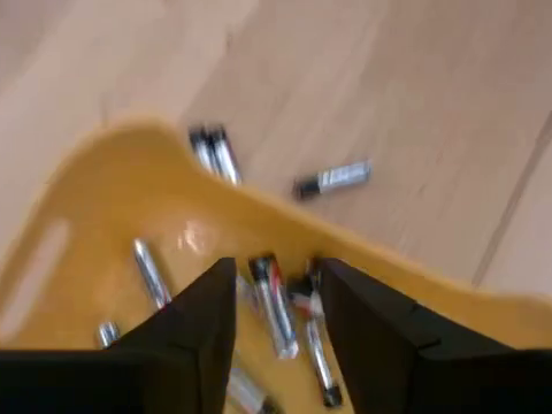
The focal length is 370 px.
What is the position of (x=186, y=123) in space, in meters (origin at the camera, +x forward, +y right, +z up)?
(0.204, -0.050, 0.046)

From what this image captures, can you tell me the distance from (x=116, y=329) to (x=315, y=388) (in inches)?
4.08

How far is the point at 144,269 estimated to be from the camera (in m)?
0.179

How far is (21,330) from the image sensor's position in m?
0.167

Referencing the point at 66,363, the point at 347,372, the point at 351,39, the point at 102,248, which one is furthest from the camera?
the point at 351,39

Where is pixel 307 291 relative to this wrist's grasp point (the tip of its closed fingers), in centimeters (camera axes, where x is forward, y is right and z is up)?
(7.5, 1.5, -2.1)

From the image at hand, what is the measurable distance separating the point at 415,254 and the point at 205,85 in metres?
0.152

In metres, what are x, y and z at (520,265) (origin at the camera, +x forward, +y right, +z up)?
(0.223, 0.139, -0.033)

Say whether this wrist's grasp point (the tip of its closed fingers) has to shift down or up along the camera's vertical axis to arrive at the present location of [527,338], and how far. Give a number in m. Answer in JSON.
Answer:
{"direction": "down", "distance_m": 0.028}

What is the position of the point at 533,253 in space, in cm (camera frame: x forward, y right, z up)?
(22.6, 14.7, -2.7)

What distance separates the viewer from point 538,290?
0.222 m

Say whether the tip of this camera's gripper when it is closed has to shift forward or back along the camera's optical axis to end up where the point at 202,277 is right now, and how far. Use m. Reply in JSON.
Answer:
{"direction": "back", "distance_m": 0.022}

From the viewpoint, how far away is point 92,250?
0.601 feet

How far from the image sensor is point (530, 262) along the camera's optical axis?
8.84 inches

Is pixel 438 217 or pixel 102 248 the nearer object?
pixel 102 248

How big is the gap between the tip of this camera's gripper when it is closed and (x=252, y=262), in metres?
0.078

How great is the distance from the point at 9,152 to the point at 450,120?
0.822 ft

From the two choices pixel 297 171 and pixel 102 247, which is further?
pixel 297 171

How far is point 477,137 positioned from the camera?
233 millimetres

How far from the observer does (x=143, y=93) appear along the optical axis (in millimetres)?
203

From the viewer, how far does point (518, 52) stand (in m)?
0.248

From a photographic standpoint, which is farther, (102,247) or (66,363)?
(102,247)

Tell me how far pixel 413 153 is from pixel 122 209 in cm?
16.6

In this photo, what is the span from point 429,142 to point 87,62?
7.94 inches

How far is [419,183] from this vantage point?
22.1 cm

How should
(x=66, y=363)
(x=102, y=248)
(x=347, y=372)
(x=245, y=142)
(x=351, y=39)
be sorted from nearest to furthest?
1. (x=66, y=363)
2. (x=347, y=372)
3. (x=102, y=248)
4. (x=245, y=142)
5. (x=351, y=39)

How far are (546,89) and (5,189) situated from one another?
32.3 centimetres
